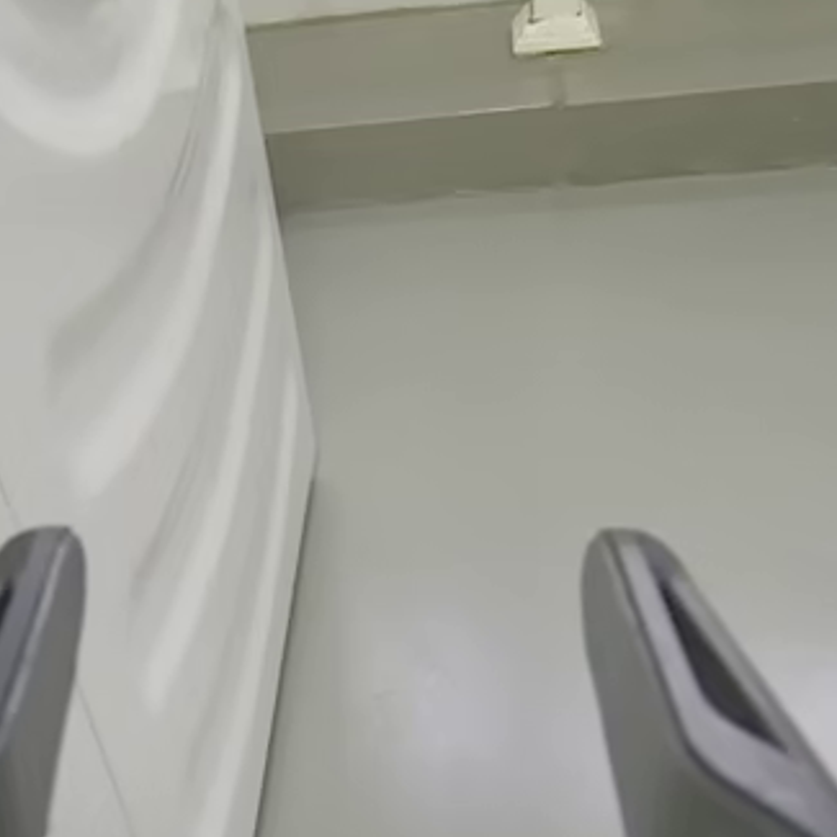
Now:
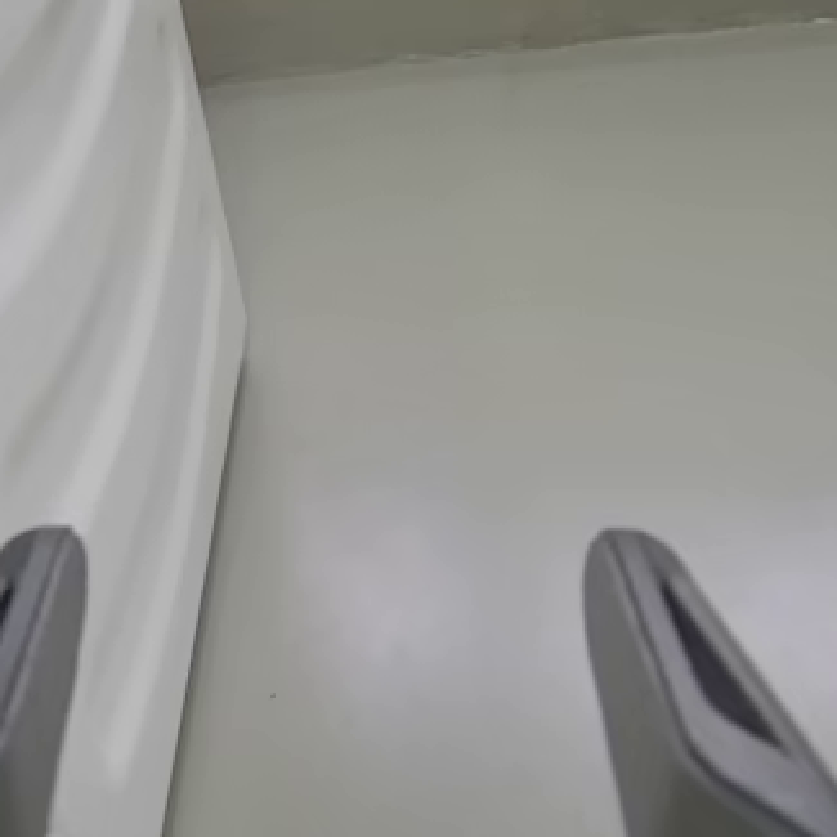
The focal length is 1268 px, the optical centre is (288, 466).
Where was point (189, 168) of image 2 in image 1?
[272, 307]
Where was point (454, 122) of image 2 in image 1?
[510, 255]
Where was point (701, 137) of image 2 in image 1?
[743, 274]
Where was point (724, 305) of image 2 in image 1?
[764, 435]
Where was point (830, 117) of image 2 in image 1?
out of view
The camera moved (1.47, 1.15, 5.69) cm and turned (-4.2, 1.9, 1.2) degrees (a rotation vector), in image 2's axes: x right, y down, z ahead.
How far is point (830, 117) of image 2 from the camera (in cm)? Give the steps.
Match in image 1: out of view, so can't triangulate
Depth ≈ 85.9 cm
